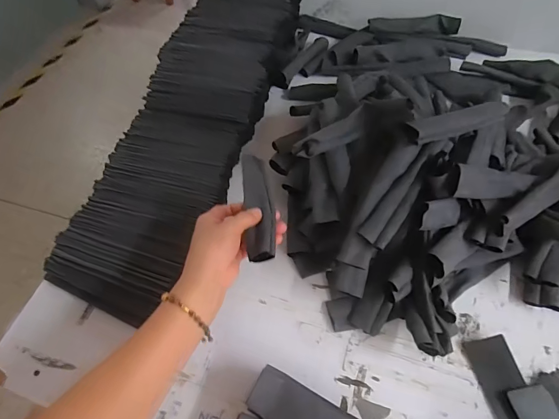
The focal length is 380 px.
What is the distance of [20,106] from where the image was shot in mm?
1965

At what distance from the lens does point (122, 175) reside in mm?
576

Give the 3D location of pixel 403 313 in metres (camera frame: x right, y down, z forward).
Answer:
(0.153, 0.129, 0.478)

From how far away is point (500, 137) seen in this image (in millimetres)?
580

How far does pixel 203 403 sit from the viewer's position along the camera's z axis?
437 millimetres

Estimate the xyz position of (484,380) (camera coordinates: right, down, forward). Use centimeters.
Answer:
(23.7, 19.9, 45.5)

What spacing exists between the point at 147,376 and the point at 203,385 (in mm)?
120

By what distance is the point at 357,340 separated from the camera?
480mm

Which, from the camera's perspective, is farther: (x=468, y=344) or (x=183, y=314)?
(x=468, y=344)

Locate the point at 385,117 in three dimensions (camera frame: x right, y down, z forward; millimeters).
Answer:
(138, -120, 504)

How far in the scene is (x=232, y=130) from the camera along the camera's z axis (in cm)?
62.3

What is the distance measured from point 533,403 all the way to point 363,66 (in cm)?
60.3

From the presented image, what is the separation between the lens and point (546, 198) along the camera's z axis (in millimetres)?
509

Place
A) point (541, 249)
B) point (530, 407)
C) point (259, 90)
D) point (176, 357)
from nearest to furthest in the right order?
point (176, 357) → point (530, 407) → point (541, 249) → point (259, 90)

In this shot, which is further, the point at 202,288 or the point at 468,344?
the point at 468,344

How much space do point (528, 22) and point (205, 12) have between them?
699 mm

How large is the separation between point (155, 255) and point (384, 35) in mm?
643

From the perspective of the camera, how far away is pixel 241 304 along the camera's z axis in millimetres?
506

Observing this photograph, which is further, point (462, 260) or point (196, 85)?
point (196, 85)

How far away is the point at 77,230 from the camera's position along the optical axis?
52.3cm

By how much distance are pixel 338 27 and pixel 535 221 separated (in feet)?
1.85

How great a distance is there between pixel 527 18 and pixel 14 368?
3.758 feet

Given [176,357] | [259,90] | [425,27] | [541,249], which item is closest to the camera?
[176,357]
